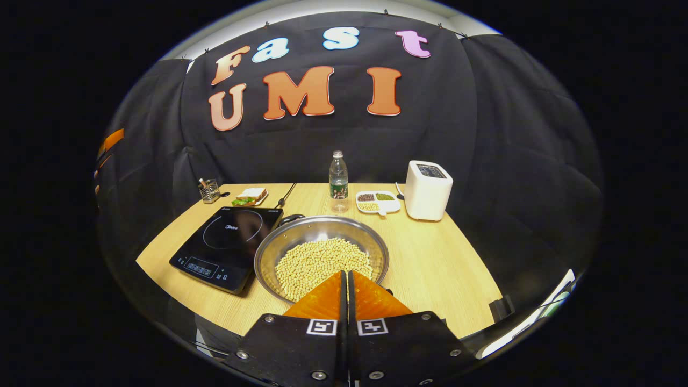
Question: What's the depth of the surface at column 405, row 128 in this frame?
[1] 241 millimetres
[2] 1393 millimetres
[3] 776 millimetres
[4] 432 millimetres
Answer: [3] 776 millimetres

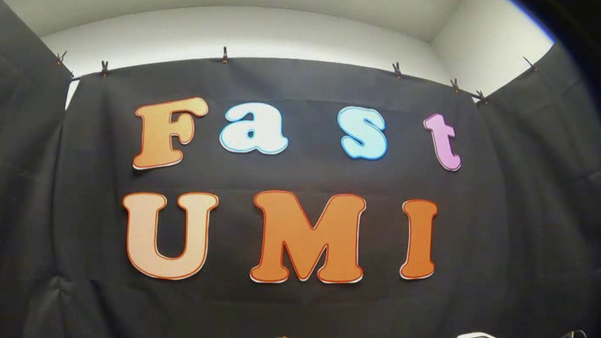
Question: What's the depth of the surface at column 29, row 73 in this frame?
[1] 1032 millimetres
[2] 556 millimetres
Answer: [2] 556 millimetres

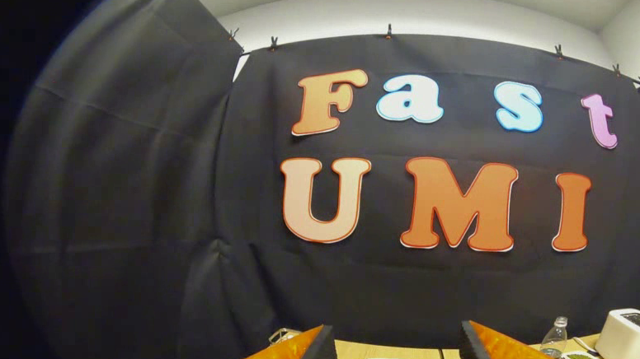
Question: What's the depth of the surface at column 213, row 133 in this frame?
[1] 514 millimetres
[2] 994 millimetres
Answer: [2] 994 millimetres

